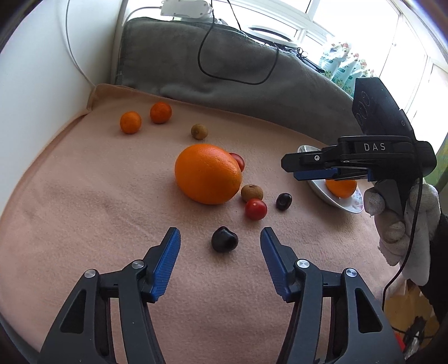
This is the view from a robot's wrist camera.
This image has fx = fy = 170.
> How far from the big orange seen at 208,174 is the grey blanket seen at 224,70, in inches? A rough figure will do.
Best guess: 10 inches.
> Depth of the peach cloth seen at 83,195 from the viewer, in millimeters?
I'd say 146 millimeters.
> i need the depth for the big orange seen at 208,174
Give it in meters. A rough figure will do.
Somewhere near 0.16 meters.
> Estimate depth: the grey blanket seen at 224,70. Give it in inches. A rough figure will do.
It's roughly 12 inches from the lens.
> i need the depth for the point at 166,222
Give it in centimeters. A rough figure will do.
Roughly 16 centimeters.
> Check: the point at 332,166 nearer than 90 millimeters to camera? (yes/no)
no
